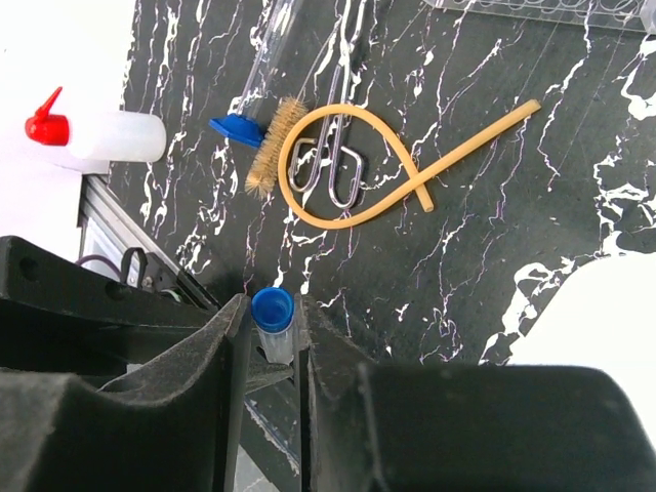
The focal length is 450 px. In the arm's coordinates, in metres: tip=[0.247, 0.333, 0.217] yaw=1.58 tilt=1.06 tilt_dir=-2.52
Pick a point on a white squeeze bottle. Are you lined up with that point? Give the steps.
White squeeze bottle: pixel (104, 136)
Going straight down, the gripper lands at: (496, 259)
Offset right in the image ≈ -0.399 m
Offset up in the image ≈ 0.120 m
Image right, in the arm's axes = (cos(yaw), sin(yaw)) = (cos(1.58), sin(1.58)) = (-0.009, 1.000)
Image up, in the arm's axes = (-sin(yaw), cos(yaw)) = (-1.000, -0.009)
Move = offset right × image right + offset up × image up = -0.399 × (-0.009, 1.000) + 0.120 × (-1.000, -0.009) = (-0.116, -0.400) m
Goal = tip + move = (0.247, 0.333) + (-0.116, -0.400) = (0.131, -0.067) m
Length of the move = √((-0.116)² + (-0.400)²) = 0.416 m
Lined up (within 0.02 m)? 0.416 ≥ 0.02, so no
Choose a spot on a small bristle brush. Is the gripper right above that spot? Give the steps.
Small bristle brush: pixel (272, 154)
Going straight down, the gripper lands at: (496, 259)
Offset right in the image ≈ -0.189 m
Offset up in the image ≈ 0.085 m
Image right, in the arm's axes = (cos(yaw), sin(yaw)) = (cos(1.58), sin(1.58)) = (-0.009, 1.000)
Image up, in the arm's axes = (-sin(yaw), cos(yaw)) = (-1.000, -0.009)
Move = offset right × image right + offset up × image up = -0.189 × (-0.009, 1.000) + 0.085 × (-1.000, -0.009) = (-0.083, -0.190) m
Goal = tip + move = (0.247, 0.333) + (-0.083, -0.190) = (0.164, 0.143) m
Length of the move = √((-0.083)² + (-0.190)²) = 0.207 m
Lined up (within 0.02 m)? 0.207 ≥ 0.02, so no
